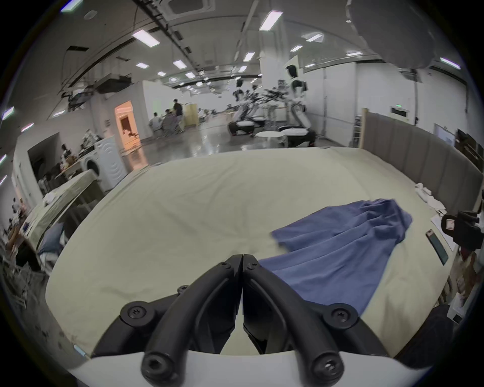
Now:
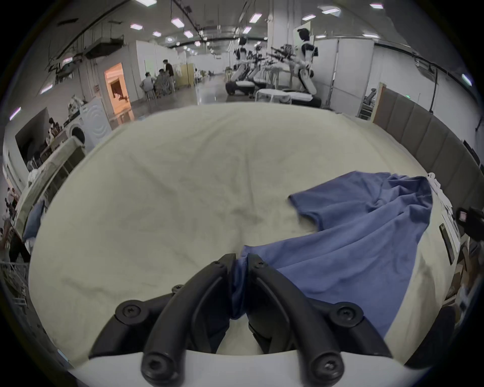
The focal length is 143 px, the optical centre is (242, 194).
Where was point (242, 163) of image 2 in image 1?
[242, 210]
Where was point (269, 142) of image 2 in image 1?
[262, 190]
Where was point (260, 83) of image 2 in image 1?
[259, 120]
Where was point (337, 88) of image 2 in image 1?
[330, 117]
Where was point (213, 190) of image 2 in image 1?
[223, 229]
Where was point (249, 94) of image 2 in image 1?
[250, 133]
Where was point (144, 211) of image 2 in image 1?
[175, 243]
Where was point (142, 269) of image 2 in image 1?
[176, 279]
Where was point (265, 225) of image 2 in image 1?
[256, 250]
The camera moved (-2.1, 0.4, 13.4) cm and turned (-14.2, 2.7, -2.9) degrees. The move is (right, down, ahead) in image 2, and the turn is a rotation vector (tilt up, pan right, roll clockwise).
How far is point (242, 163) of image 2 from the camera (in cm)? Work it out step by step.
Match in image 1: (242, 210)
Lens distortion: small
Corrected for the turn = (242, 210) rotated by (14.2, -2.7, 2.9) degrees = (235, 174)
Parallax in y = 174 − 163 = 11 px
Pixels from centre = 174 − 194 = -20 px
Depth = (focal length × move down − pixels from centre × move ahead) / parallax = (143 × 0.4 − (-20) × 13.4) / 11 = (57.2 − (-268)) / 11 = 325.2 / 11 = 29.6 cm
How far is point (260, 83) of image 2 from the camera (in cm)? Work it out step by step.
Match in image 1: (259, 120)
Lens distortion: too large to triangulate
Depth by eye ≈ 362.7 cm
